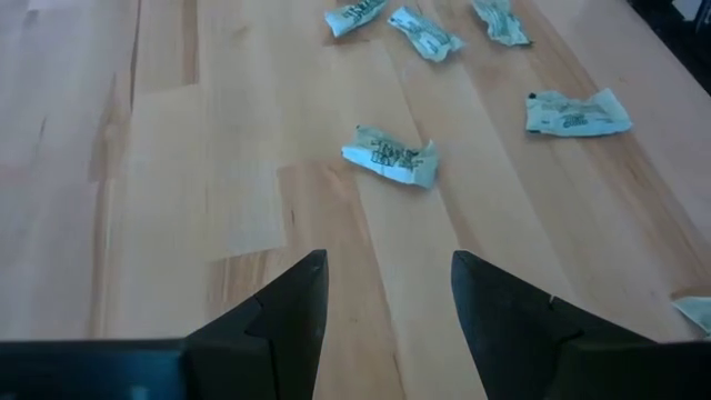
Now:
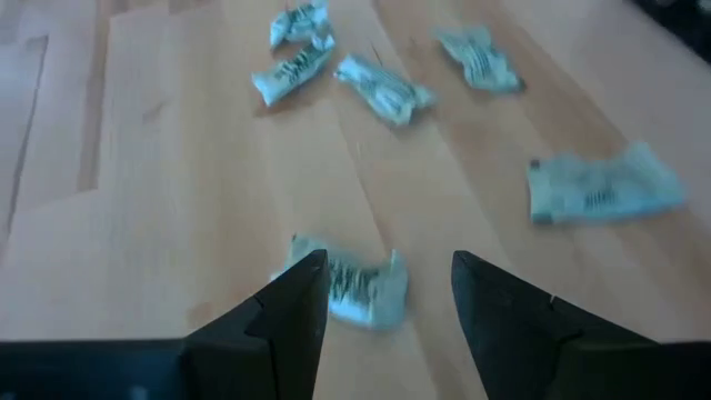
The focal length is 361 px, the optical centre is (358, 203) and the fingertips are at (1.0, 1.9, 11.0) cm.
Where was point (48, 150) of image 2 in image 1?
[154, 53]
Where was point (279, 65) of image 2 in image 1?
[345, 7]
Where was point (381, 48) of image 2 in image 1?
[424, 4]
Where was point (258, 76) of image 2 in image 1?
[329, 13]
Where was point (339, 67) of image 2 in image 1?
[392, 15]
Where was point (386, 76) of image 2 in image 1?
[429, 25]
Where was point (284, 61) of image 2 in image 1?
[350, 5]
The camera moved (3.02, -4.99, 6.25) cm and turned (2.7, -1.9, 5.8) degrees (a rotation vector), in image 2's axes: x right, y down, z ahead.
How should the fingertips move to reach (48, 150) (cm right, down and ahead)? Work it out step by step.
Same point in image 1: (154, 53)
Lens distortion: small
Without the rotation = (154, 53) rotated by (-2.7, 1.9, -5.8) degrees = (160, 95)
Shift in x = 160 - 48 = 112 px
Pixels from centre = 160 - 358 = -198 px
Depth = (focal length × move right - pixels from centre × move ahead) / shift = (361 × 3.02 - (-198) × 6.25) / 112 = (1090.22 - (-1237.5)) / 112 = 2327.72 / 112 = 20.8 cm
Right of the camera ≈ -18.1 cm
Down from the camera ≈ -3.1 cm
From the fingertips = (right, down, depth) - fingertips = (-18.1, -3.1, 20.8) - (1.0, 1.9, 11.0) = (-19.1, -5.0, 9.8) cm
Would closing now pinch that exact spot? no
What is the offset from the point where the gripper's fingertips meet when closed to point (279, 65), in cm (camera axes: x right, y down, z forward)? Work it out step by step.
Same point in image 1: (345, 7)
Lens distortion: small
Without the rotation = (345, 7) rotated by (-2.7, 1.9, -5.8) degrees = (339, 30)
Shift in x = 339 - 279 = 60 px
Pixels from centre = 339 - 358 = -19 px
Depth = (focal length × move right - pixels from centre × move ahead) / shift = (361 × 3.02 - (-19) × 6.25) / 60 = (1090.22 - (-118.75)) / 60 = 1208.97 / 60 = 20.1 cm
Right of the camera = (x - centre x) × depth / focal length = (279 - 358) × 20.1 / 361 = -4.4 cm
Down from the camera = (y - centre y) × depth / focal length = (65 - 203) × 20.1 / 361 = -7.7 cm
From the fingertips = (right, down, depth) - fingertips = (-4.4, -7.7, 20.1) - (1.0, 1.9, 11.0) = (-5.4, -9.6, 9.1) cm
Would closing now pinch that exact spot? no
